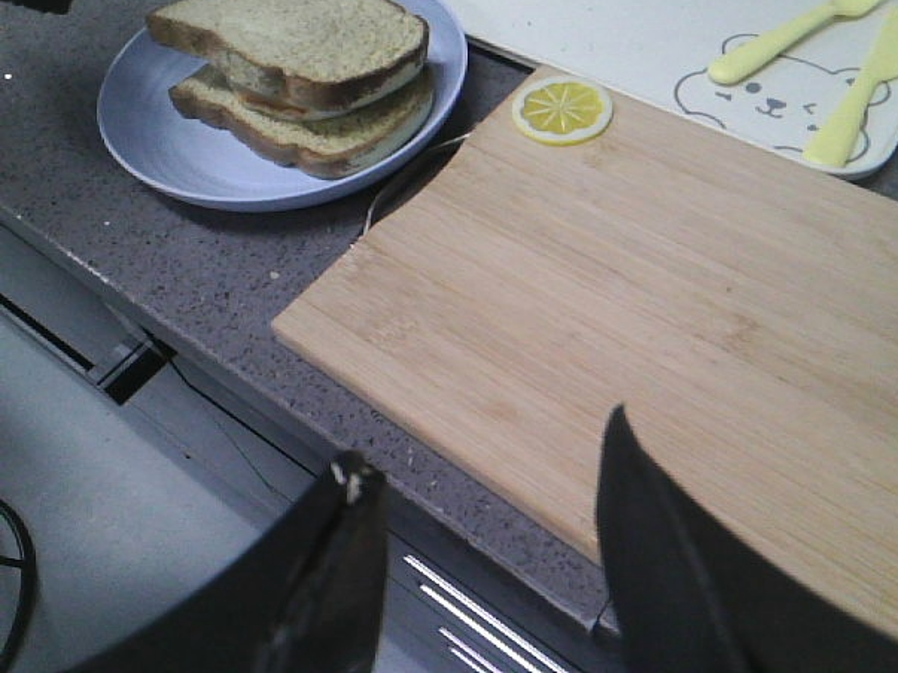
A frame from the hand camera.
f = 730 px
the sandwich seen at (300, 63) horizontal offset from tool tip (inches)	left by 4
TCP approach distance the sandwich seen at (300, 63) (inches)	12
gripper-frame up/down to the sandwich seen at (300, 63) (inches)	up by 2
